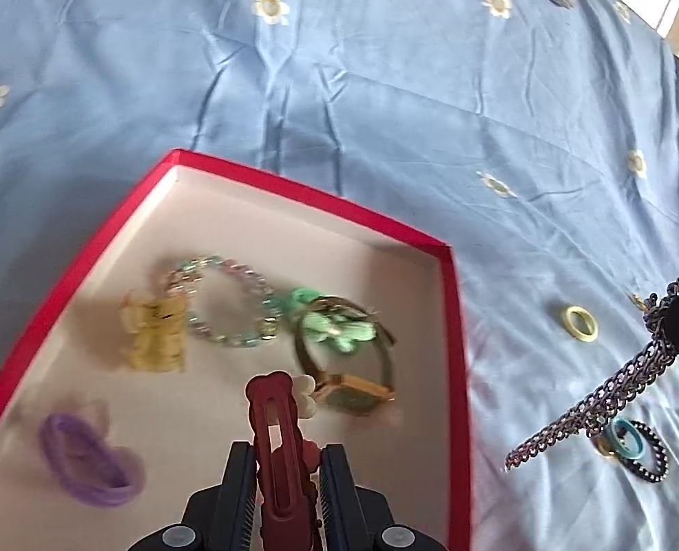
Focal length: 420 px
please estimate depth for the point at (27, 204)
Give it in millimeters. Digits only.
250
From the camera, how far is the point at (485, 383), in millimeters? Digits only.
259
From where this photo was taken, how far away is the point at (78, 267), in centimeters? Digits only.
18.1
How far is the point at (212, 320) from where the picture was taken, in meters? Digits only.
0.219
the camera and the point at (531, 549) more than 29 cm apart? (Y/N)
N.
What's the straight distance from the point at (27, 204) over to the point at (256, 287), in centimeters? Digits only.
18.9
